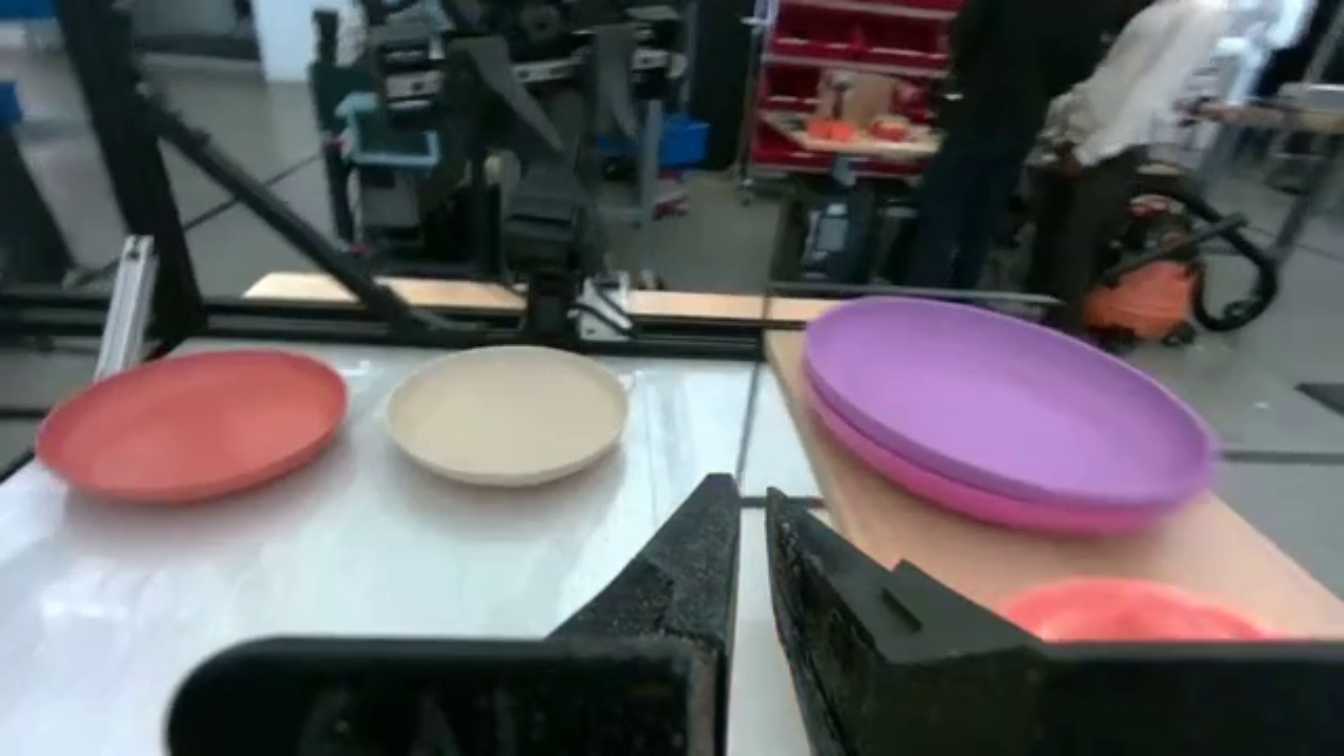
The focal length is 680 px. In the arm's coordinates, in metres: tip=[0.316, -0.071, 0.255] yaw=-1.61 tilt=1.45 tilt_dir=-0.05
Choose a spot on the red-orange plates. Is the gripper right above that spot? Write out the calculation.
Red-orange plates: at (1111, 610)
Where the gripper would land: below the picture
Gap right in the picture ≈ 0.145 m
Gap up in the picture ≈ 0.079 m
Picture right, in the arm's axes = (cos(yaw), sin(yaw)) = (cos(-1.61), sin(-1.61)) = (-0.039, -0.999)
Picture up, in the arm's axes = (-sin(yaw), cos(yaw)) = (0.999, -0.039)
Move = gap right × picture right + gap up × picture up = 0.145 × (-0.039, -0.999) + 0.079 × (0.999, -0.039) = (0.073, -0.148) m
Goal = tip + move = (0.316, -0.071) + (0.073, -0.148) = (0.389, -0.219) m
Length of the move = √(0.073² + (-0.148)²) = 0.165 m
Lined up (within 0.02 m)? 0.165 ≥ 0.02, so no
